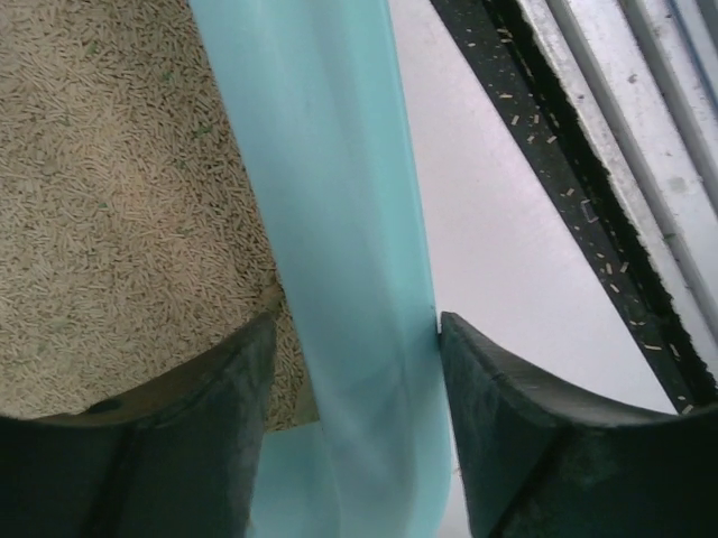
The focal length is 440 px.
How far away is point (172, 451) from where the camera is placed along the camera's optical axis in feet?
0.226

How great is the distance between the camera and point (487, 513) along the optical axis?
9.1cm

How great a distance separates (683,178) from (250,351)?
0.775ft

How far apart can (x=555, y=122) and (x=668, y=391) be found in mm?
174

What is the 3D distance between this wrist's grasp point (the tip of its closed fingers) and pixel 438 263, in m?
0.097

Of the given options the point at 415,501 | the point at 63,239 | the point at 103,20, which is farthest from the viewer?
the point at 63,239

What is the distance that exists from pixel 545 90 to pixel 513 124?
22 mm

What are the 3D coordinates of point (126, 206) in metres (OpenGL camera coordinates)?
(-0.116, 0.031, -0.213)

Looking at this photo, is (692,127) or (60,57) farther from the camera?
(692,127)

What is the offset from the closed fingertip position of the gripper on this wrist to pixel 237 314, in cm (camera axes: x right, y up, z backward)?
(-6.2, -0.5, -7.7)

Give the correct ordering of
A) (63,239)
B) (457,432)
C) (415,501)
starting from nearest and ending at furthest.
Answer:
(457,432), (415,501), (63,239)

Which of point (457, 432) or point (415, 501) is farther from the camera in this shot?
point (415, 501)

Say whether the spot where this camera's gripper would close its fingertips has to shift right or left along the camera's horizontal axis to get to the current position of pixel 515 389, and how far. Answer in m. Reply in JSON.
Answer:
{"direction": "right", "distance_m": 0.031}

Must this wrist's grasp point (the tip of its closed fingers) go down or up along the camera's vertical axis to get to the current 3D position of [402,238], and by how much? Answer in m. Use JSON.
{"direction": "up", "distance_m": 0.028}

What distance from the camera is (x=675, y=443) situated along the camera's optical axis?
1.58 inches

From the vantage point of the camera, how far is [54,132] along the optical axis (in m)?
0.203

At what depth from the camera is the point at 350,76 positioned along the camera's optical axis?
0.115 metres

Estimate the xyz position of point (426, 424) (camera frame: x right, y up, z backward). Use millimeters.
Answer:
(21, -51, -143)

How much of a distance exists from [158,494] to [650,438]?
2.61 inches

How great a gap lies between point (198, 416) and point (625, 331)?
0.246 meters

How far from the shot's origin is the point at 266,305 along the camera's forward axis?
224mm

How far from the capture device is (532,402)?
0.242ft

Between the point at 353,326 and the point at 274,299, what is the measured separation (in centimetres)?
10.6

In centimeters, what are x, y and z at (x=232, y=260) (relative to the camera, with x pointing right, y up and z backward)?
(-6.5, 0.5, -21.9)

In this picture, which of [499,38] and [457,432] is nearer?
[457,432]

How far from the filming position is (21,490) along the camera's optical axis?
1.72 inches

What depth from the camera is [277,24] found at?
104 mm
